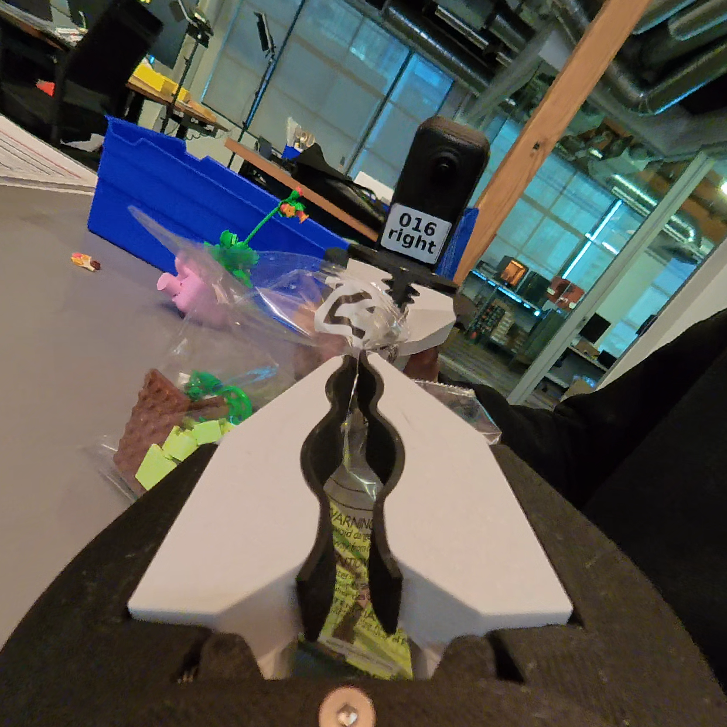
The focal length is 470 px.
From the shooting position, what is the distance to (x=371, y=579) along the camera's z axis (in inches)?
3.08

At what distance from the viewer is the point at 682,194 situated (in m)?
3.652

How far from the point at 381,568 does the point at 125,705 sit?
0.037 m

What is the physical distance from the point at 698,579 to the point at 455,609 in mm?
315

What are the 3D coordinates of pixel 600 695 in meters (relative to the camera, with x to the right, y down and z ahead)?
(0.028, 0.039, 0.054)

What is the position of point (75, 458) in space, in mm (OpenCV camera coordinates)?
(-129, 44, 207)

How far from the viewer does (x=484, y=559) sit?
0.070 m

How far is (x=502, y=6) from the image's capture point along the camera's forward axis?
4526 millimetres

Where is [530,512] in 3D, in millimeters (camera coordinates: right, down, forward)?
(28, 26, 79)

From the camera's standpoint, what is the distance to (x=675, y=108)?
388.0cm

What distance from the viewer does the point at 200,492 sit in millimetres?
81

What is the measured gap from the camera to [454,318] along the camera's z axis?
0.226 metres

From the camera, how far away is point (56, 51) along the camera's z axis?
2.271 m

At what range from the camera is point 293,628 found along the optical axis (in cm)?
6.9
